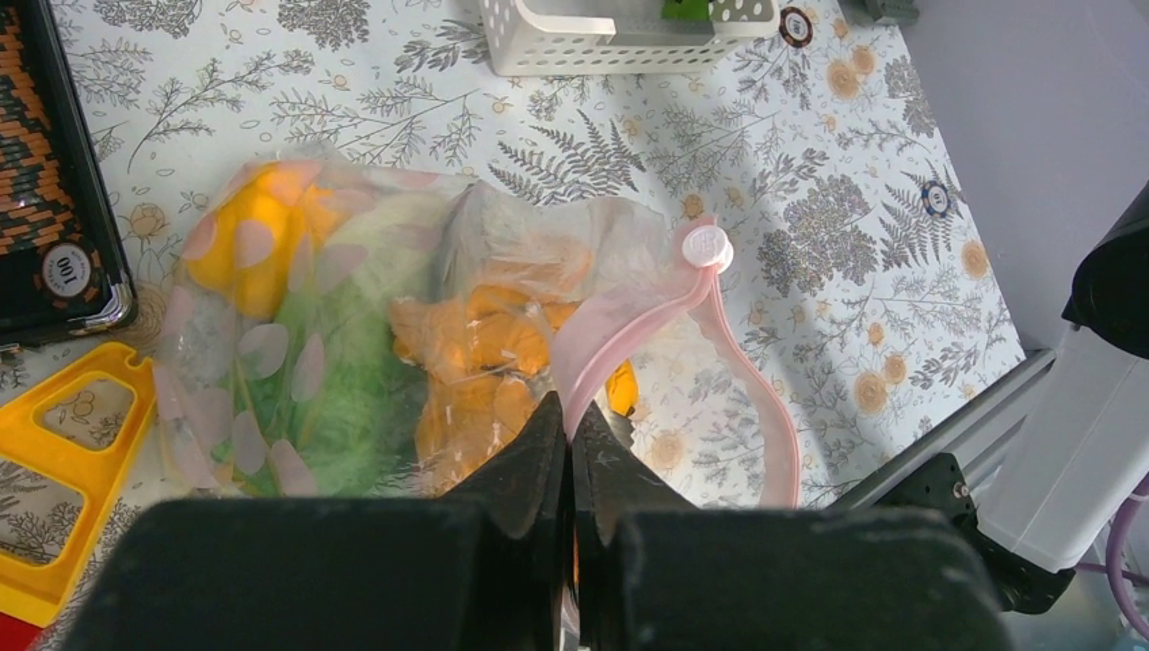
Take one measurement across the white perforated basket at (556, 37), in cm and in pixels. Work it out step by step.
Actual size ~ 19.8 cm
Edge pixels: (488, 37), (762, 37)
Apparent size = 762 - 488 = 274 px
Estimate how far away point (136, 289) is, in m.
0.326
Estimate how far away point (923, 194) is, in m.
0.591
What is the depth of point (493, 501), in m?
0.080
